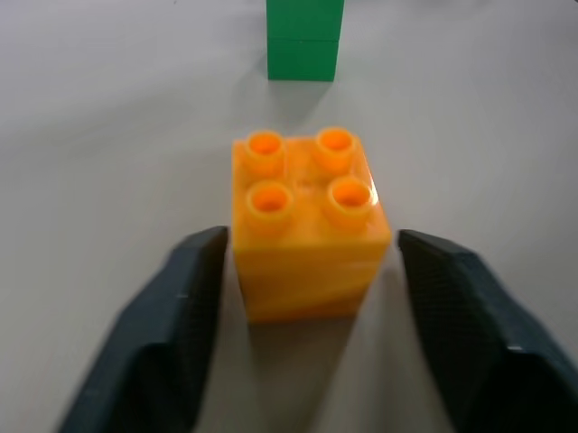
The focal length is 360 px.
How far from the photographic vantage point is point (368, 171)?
9.2 cm

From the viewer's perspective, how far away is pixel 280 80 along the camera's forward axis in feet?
0.596

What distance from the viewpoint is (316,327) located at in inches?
3.93

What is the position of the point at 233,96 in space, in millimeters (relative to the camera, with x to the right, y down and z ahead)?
(-27, -59, 174)

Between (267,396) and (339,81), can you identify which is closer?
(267,396)

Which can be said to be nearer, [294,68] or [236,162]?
[236,162]

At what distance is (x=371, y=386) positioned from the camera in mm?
90

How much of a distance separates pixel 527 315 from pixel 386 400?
42 millimetres

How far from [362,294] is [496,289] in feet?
0.102

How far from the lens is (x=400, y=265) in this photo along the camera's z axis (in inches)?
4.37

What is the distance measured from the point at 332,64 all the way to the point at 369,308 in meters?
0.124

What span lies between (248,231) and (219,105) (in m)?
0.110

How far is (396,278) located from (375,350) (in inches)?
0.92

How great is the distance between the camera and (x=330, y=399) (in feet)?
0.291

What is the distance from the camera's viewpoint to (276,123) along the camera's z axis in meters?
0.161

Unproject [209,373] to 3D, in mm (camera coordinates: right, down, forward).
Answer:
(-20, 39, 88)

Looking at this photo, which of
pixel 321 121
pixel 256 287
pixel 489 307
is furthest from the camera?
pixel 321 121

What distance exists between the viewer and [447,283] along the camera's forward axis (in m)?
0.075

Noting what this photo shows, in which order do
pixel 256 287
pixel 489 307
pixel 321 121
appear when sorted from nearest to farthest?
pixel 489 307 < pixel 256 287 < pixel 321 121

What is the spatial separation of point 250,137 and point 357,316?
0.189 ft

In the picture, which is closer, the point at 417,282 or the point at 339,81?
the point at 417,282

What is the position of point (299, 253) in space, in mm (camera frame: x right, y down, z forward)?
(2, 8, 78)

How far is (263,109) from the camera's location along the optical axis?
0.548ft
